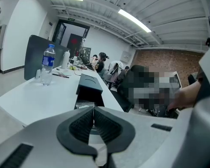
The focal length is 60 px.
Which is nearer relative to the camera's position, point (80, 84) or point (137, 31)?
point (80, 84)

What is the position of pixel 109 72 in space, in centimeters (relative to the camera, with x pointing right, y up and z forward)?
(11.1, 30.8, 168.8)

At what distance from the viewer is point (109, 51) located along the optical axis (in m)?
3.380

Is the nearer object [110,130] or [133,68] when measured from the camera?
[110,130]

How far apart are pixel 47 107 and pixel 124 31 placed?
3.780m

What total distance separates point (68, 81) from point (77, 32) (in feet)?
12.387

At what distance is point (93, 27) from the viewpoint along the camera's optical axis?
2.631m

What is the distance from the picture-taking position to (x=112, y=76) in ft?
5.951

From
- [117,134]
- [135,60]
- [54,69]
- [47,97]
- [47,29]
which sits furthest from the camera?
[135,60]

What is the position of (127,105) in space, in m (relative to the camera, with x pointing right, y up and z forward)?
(0.358, -0.336, 0.989)

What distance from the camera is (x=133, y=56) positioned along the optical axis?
3.878m

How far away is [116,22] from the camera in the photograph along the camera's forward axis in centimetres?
196.5

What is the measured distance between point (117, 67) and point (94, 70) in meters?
0.731

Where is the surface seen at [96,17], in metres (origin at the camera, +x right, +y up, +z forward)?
(-0.217, 2.625, 1.773)

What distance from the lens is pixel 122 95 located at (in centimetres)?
126.6

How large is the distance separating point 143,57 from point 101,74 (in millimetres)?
2969

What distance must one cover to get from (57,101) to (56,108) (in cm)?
4.3

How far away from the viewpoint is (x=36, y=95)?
18.9 cm

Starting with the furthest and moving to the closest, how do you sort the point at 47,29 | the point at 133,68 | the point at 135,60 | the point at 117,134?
the point at 135,60
the point at 47,29
the point at 133,68
the point at 117,134

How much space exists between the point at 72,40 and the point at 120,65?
3.095 metres

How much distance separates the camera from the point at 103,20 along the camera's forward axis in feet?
6.229

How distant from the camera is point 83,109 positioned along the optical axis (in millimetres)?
95

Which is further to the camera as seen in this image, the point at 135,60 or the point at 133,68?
the point at 135,60
